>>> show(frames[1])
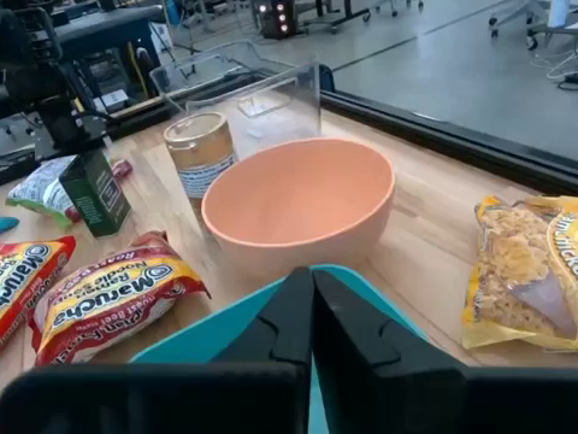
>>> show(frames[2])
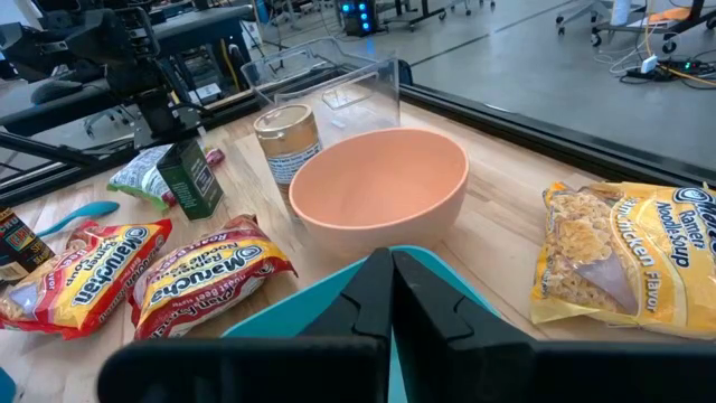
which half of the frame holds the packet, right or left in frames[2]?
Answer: left
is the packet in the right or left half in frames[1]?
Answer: left
